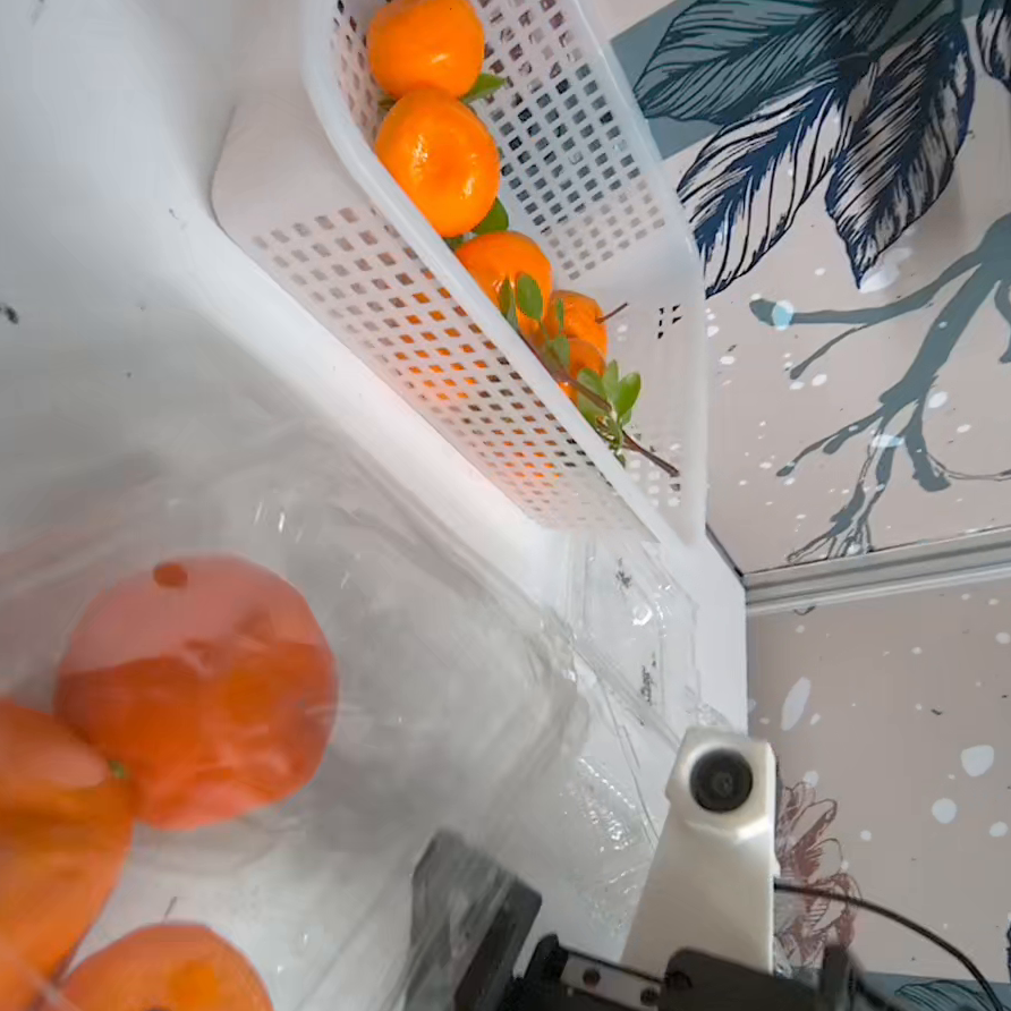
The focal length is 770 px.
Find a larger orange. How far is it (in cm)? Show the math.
Position in the image: (200, 678)
Opposite edges: (113, 759), (307, 607)
Apparent span = √((307 − 113)² + (759 − 607)²) = 246 px
Actual span ≈ 6.7 cm
Distance from the camera = focal length × actual span / apparent span = 770 × 6.7 / 246 = 21.0 cm
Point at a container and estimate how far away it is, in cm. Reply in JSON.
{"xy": [313, 206], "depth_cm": 28.3}
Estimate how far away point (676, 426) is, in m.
0.53
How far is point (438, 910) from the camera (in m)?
0.19
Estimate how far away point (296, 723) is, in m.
0.23
